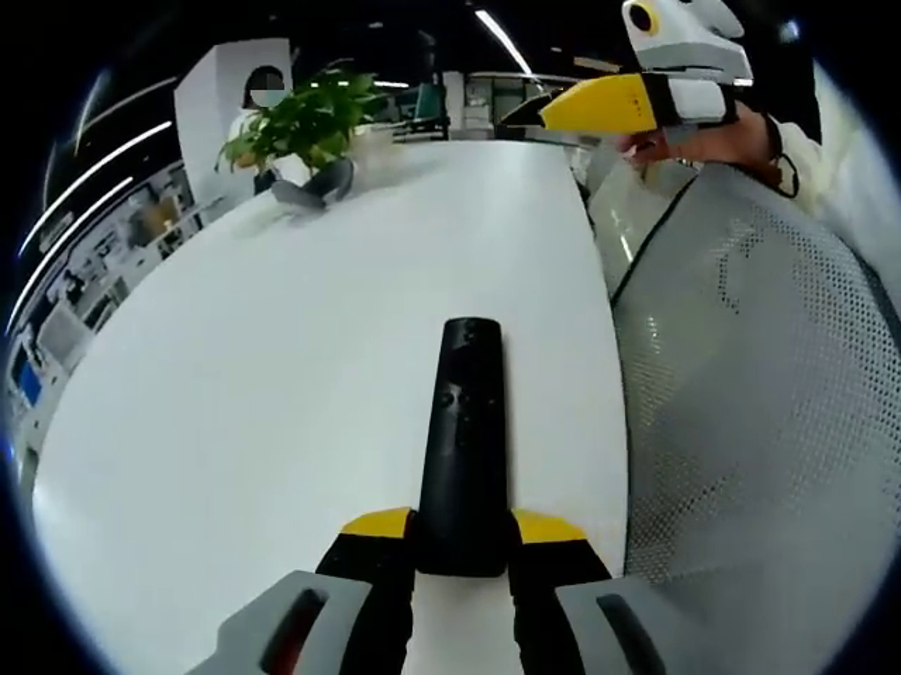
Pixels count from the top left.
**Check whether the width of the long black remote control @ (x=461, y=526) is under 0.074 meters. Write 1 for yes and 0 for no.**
1

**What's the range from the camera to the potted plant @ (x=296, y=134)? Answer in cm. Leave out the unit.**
37.6

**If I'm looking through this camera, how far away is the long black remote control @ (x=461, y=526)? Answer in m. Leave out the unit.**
0.098

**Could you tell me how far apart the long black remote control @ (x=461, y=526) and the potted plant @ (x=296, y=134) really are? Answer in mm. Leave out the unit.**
657

